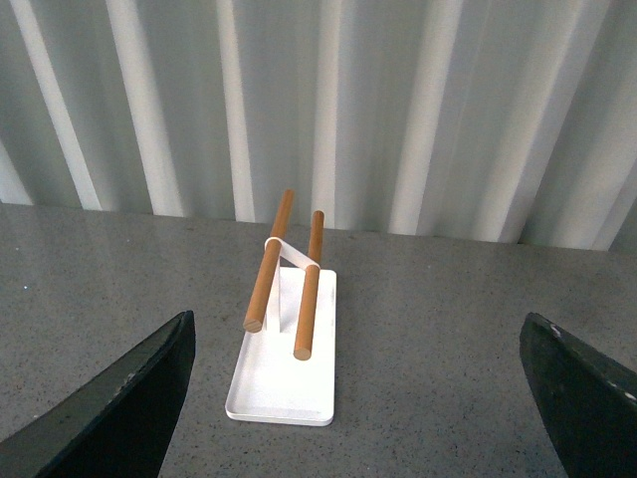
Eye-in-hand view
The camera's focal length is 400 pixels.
how far away is pixel 471,366 from the camera in this shot
Round it.
46 centimeters

What's the distance to the tray at 284,382 from the camera position? Round it.
42 centimeters

Pixel 404,201 is how far from the camera? Round it.
68 centimeters

Relative to the camera, is pixel 288,116 farther off than pixel 76,343? Reply YES or NO.
YES

Is it pixel 305,128 or pixel 415,440 that's closer to the camera?
pixel 415,440

distance from camera to pixel 169,130? Round it.
65 centimeters

